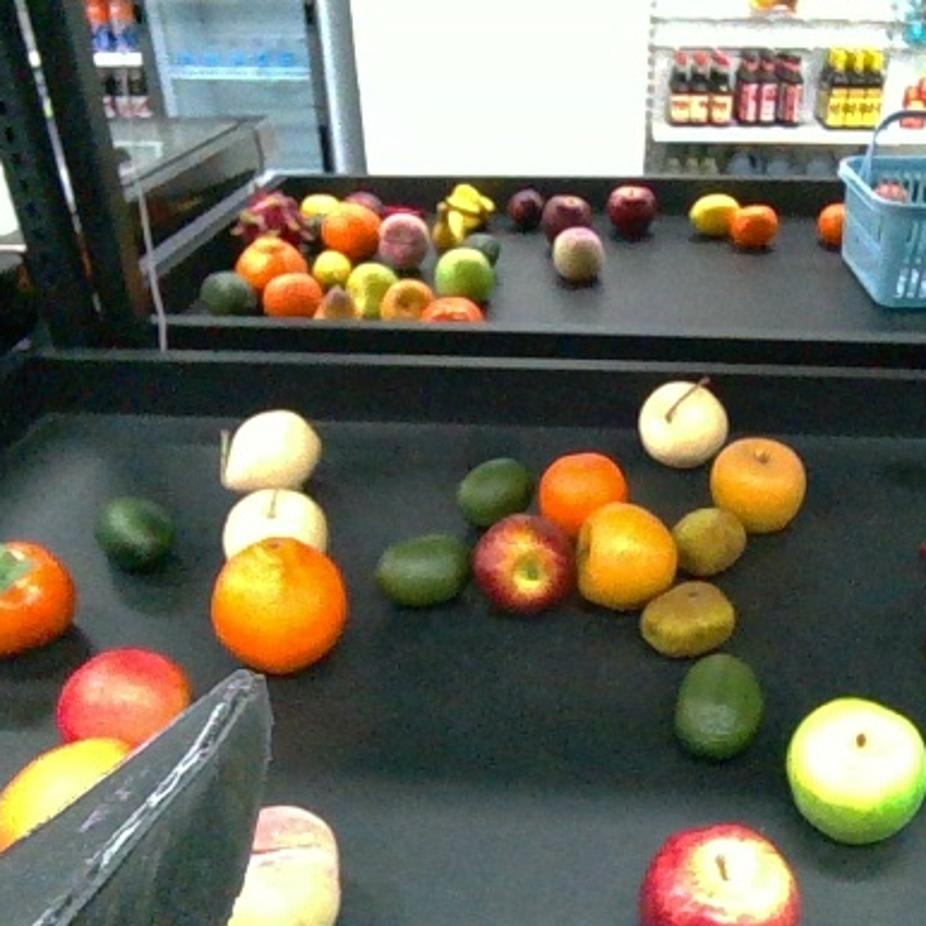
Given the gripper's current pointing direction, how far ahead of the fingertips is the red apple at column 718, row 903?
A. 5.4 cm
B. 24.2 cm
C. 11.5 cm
B
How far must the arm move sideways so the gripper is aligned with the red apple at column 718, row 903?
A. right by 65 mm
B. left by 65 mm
A
